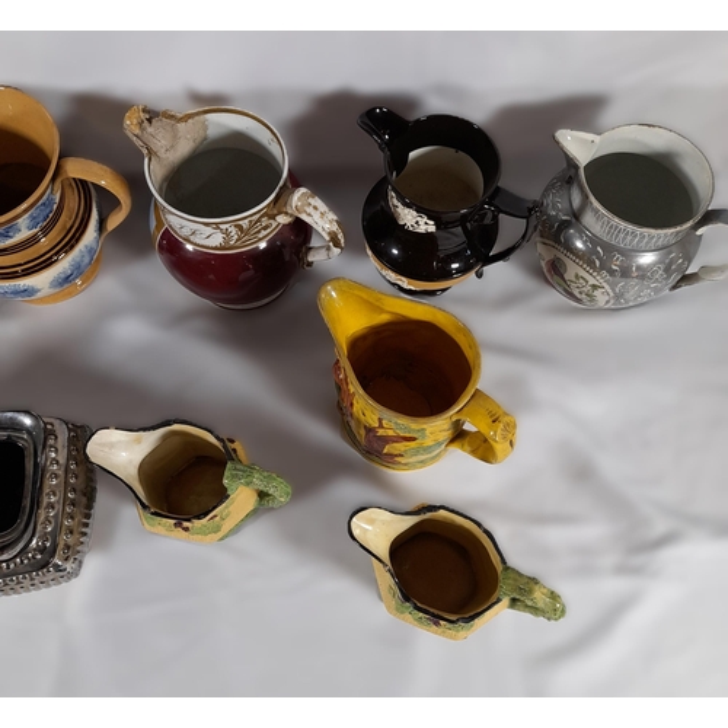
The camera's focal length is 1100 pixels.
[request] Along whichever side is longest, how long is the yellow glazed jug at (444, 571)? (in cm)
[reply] 13.1
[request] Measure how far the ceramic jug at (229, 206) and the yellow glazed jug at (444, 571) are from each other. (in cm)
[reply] 25.6
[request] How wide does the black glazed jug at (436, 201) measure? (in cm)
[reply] 10.7
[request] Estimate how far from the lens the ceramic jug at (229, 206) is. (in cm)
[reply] 67.6
